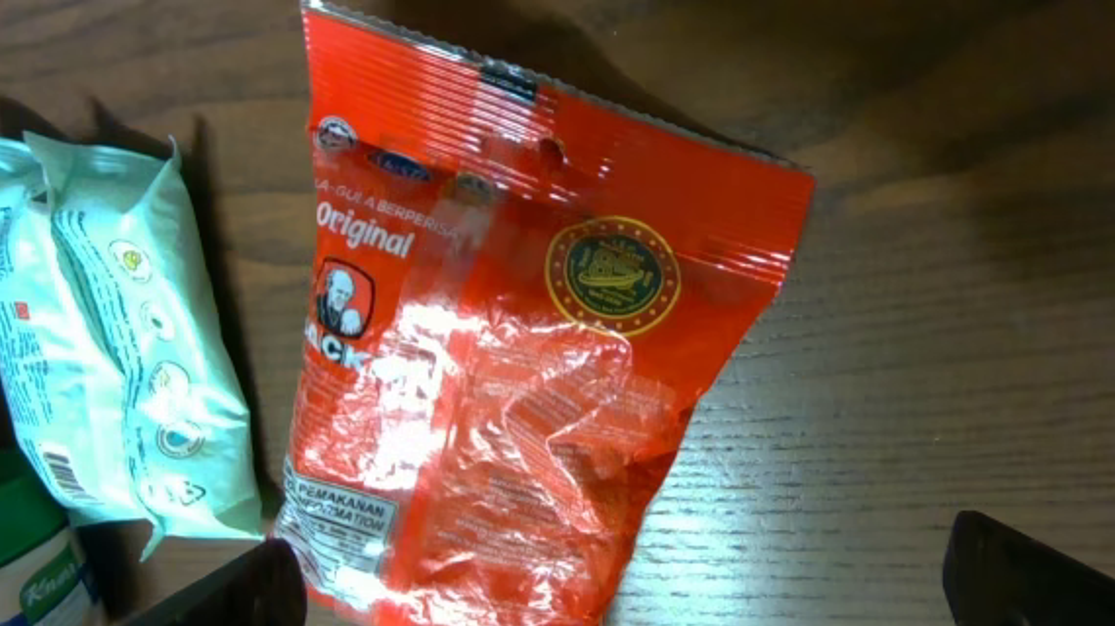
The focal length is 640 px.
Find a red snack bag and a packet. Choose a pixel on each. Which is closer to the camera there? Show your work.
Red snack bag: pixel (560, 241), depth ≈ 13.6 cm
Packet: pixel (130, 413), depth ≈ 18.9 cm
Compare the depths: 13.6 < 18.9
Closer to the camera: red snack bag
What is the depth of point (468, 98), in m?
0.133
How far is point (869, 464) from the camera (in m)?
0.157
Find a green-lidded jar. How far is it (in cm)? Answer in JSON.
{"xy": [47, 617], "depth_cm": 21.3}
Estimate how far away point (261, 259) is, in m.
0.185
